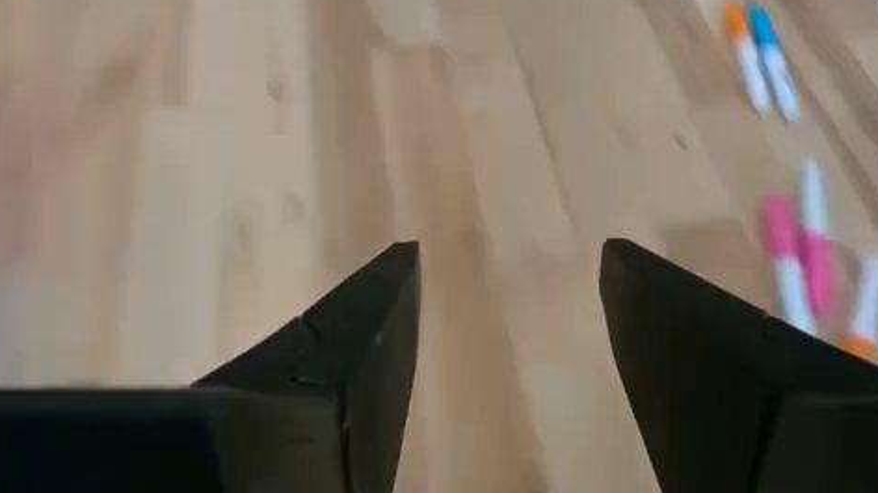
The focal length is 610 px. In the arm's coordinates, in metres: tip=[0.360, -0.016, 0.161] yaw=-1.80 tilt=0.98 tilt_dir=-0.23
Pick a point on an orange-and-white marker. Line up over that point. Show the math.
Orange-and-white marker: pixel (737, 13)
Where the gripper would land: (490, 456)
Error right in the picture ≈ 0.170 m
Error up in the picture ≈ 0.266 m
Picture right, in the arm's axes = (cos(yaw), sin(yaw)) = (cos(-1.80), sin(-1.80)) = (-0.227, -0.974)
Picture up, in the arm's axes = (-sin(yaw), cos(yaw)) = (0.974, -0.227)
Move = error right * picture right + error up * picture up = 0.170 * (-0.227, -0.974) + 0.266 * (0.974, -0.227) = (0.220, -0.226) m
Goal = tip + move = (0.360, -0.016) + (0.220, -0.226) = (0.580, -0.242) m
Length of the move = sqrt(0.220^2 + (-0.226)^2) = 0.315 m
Lined up already (within 0.02 m)? 0.315 >= 0.02, so no
